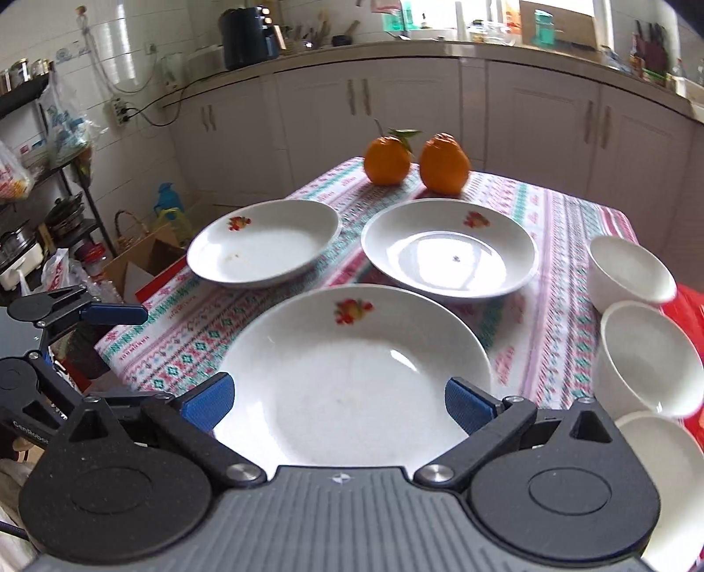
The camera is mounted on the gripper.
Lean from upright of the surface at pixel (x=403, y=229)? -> About 52°
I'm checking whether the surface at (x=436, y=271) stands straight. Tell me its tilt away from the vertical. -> About 89°
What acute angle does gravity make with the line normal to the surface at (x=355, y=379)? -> About 2°
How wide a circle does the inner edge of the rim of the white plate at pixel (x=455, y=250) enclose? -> About 17.1 cm
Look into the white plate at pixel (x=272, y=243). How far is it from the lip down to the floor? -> About 2.8 cm
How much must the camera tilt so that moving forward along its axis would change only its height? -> About 52°
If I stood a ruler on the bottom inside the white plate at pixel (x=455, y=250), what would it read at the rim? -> About 2.9 cm
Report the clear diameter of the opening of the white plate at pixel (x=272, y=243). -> About 16.9 cm
